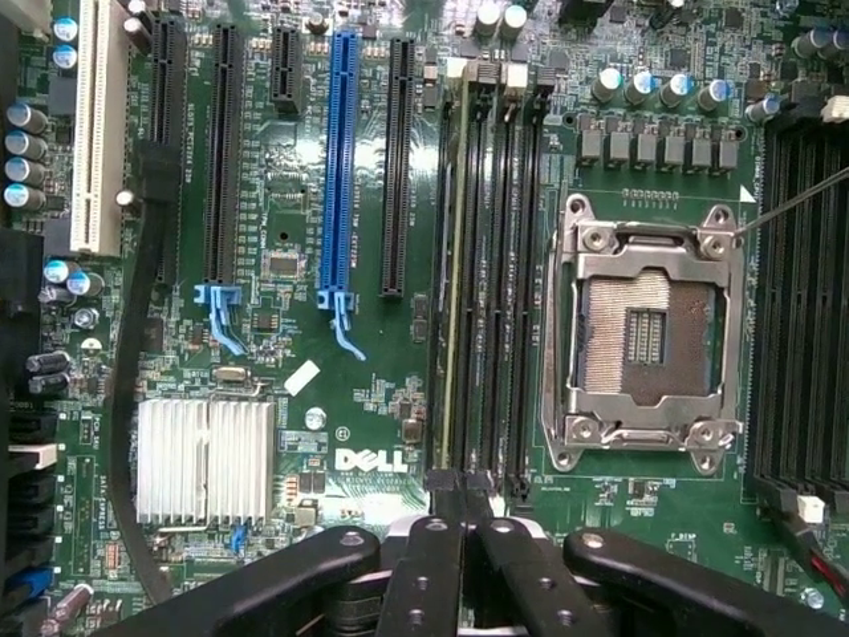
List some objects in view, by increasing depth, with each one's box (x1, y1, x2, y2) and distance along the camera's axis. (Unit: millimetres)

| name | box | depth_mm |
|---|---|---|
| black cable | [106, 142, 180, 604] | 164 |
| silver heatsink | [137, 399, 275, 524] | 180 |
| green computer motherboard | [15, 0, 842, 634] | 189 |
| metal CPU socket | [541, 195, 743, 475] | 195 |

